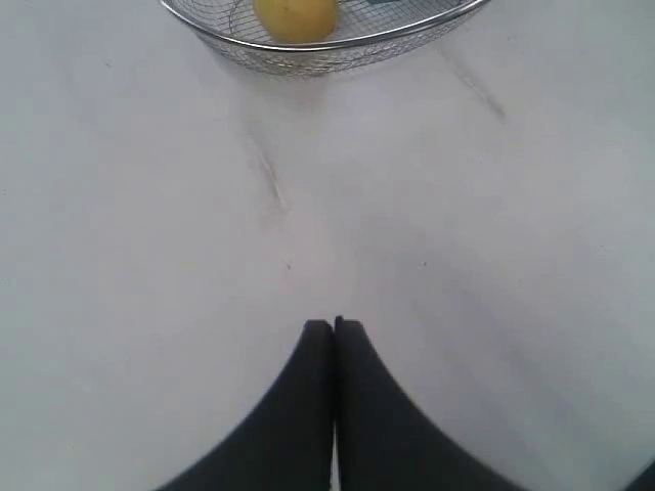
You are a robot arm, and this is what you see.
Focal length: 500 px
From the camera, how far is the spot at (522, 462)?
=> The camera is 25.0 cm from the spot at (522, 462).
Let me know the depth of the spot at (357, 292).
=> It's 29.5 cm away.
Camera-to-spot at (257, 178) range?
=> I'd estimate 33.5 cm.
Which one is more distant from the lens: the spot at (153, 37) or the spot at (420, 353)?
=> The spot at (153, 37) lies farther out.
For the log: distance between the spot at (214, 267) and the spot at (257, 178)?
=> Close to 7.0 cm.
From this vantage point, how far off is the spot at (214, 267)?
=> The depth is 29.7 cm.
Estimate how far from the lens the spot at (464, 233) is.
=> Roughly 32.0 cm.
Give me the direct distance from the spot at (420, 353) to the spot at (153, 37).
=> 31.2 cm or so.
